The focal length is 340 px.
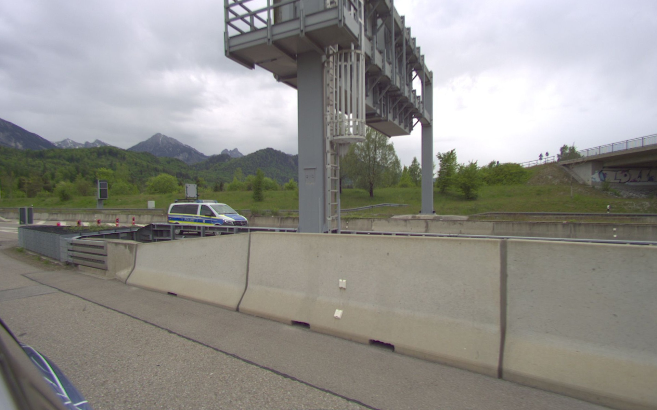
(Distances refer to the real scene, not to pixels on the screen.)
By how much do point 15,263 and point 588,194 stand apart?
57081 millimetres

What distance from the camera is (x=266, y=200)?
58356mm

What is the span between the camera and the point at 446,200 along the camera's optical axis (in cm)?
4757

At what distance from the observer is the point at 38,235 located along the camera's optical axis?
39.9ft

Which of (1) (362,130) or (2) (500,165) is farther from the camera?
(2) (500,165)

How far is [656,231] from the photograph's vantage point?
15759mm

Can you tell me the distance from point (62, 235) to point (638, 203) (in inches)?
1968

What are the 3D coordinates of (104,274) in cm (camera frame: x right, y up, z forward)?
(-515, -163, 804)

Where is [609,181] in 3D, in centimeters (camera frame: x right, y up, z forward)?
(3918, 299, 4668)

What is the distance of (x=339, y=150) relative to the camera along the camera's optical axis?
774cm

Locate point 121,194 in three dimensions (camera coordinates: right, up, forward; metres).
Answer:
(-47.03, 2.13, 79.54)

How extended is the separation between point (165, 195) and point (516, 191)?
64603 mm

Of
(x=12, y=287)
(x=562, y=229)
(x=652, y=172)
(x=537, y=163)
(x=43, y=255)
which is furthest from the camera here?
(x=537, y=163)

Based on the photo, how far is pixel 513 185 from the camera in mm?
52961

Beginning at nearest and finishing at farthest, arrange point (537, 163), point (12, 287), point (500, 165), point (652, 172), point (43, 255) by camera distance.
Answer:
point (12, 287) < point (43, 255) < point (652, 172) < point (500, 165) < point (537, 163)

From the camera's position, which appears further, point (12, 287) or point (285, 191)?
point (285, 191)

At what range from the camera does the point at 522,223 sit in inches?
715

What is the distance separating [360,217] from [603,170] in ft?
155

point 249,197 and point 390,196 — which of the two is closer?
point 390,196

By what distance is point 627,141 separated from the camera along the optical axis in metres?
42.6

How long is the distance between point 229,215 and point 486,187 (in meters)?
45.5

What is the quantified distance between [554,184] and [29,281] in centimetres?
6028

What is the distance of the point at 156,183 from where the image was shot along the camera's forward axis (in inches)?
3141
